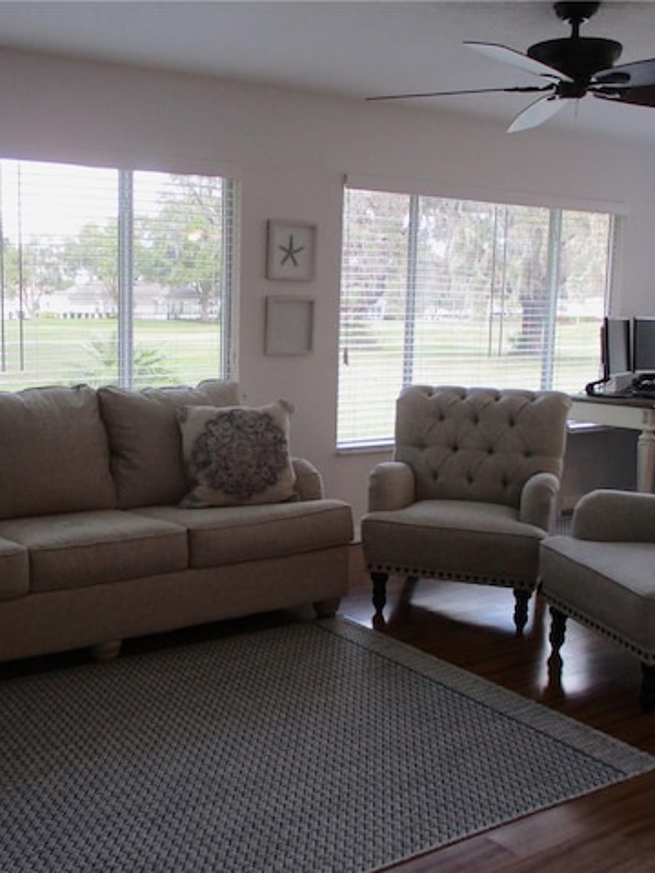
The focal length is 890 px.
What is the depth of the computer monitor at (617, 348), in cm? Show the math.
Edges: (615, 318), (616, 375)
Actual span ≈ 34.6 cm
Span in the image = sqrt((616 - 615)^2 + (375 - 318)^2) = 57 px
Depth = focal length * actual span / span in the image = 890 * 34.6 / 57 = 540.2 cm
